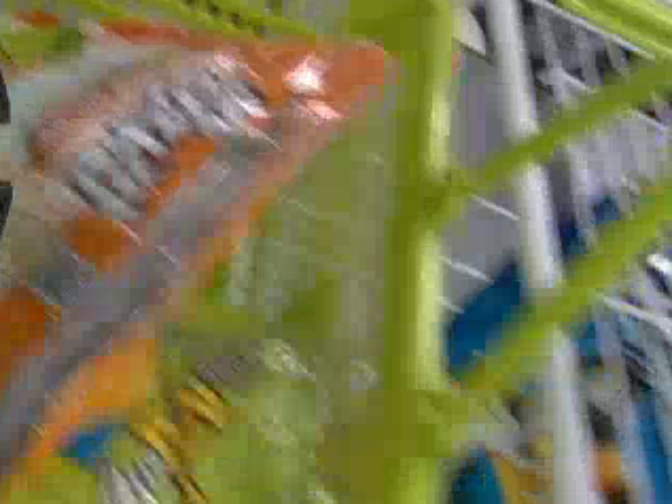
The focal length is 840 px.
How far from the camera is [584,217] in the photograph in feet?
1.543

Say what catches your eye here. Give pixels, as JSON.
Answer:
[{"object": "orange bag", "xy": [115, 217]}]

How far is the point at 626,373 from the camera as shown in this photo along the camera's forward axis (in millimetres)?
429

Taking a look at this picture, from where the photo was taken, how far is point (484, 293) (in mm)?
512

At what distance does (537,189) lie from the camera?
1.044 ft
